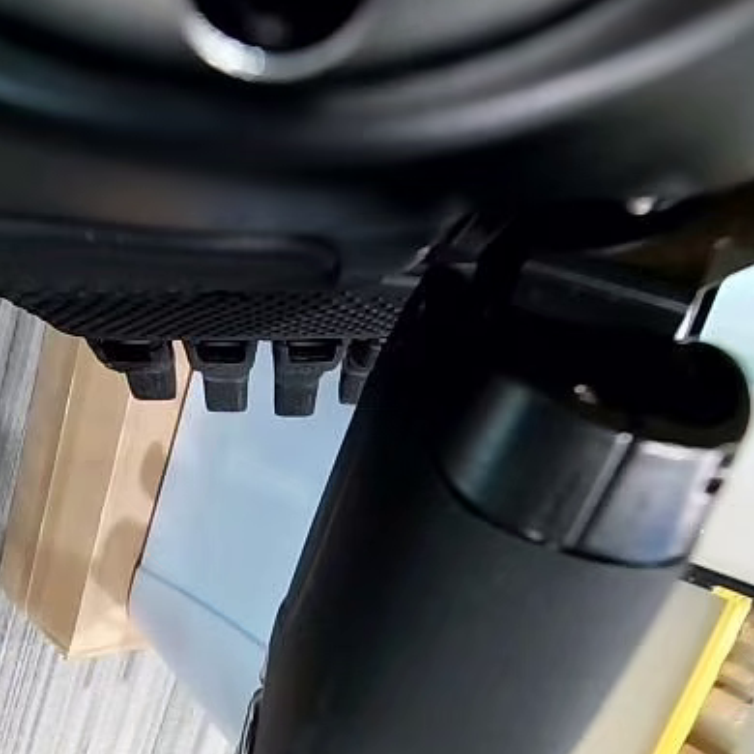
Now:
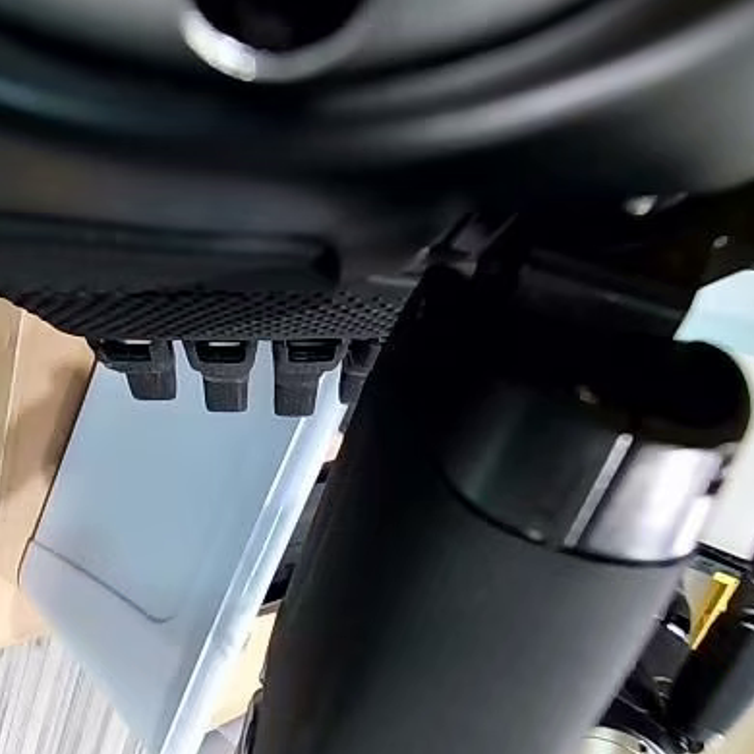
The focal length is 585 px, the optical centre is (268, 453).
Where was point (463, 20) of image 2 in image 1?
on the gripper
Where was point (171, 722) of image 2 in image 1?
hidden
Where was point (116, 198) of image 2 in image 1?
on the gripper
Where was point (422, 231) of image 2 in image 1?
on the gripper
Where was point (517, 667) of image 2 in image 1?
on the gripper
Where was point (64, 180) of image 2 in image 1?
on the gripper
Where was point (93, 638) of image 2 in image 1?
[208, 645]
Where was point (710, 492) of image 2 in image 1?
on the gripper
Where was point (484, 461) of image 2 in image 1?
on the gripper
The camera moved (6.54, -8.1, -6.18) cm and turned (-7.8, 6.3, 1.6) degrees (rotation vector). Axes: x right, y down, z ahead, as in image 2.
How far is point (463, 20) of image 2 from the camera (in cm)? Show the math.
In image 1: it moves with the camera, so can't triangulate
Estimated depth ≈ 3.8 cm
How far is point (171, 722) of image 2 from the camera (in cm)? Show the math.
In image 1: hidden, so can't triangulate
Estimated depth ≈ 47.6 cm
